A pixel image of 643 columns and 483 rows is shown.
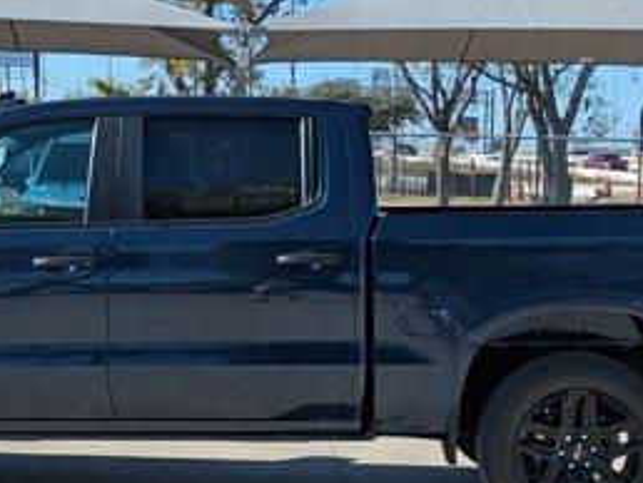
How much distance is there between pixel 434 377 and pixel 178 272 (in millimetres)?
1253

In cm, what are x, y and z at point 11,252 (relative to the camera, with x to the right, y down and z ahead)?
(-140, 5, 629)

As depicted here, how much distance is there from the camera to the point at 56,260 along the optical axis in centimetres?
627

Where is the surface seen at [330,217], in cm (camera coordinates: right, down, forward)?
(4, -11, 644)

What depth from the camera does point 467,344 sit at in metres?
6.44

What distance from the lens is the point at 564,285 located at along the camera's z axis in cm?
646

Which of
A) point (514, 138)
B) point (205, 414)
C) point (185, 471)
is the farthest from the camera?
point (514, 138)

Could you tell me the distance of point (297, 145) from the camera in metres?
6.58

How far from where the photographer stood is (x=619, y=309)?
650 centimetres

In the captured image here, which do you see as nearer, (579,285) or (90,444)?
(579,285)

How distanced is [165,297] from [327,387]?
2.75 ft

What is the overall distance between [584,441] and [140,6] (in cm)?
1153

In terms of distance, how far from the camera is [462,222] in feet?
21.4

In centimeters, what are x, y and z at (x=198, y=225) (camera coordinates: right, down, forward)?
(-56, -7, 639)

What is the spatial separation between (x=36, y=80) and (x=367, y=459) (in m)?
15.2

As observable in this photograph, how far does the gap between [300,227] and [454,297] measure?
0.76m

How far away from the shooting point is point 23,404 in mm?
6306

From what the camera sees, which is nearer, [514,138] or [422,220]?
[422,220]

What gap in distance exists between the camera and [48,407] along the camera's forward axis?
632cm

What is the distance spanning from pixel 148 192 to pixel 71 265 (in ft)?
1.64

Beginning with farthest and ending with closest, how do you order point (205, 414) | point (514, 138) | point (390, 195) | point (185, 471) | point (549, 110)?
point (549, 110) → point (390, 195) → point (514, 138) → point (185, 471) → point (205, 414)

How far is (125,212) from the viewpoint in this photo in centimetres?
641

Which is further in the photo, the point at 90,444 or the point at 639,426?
the point at 90,444
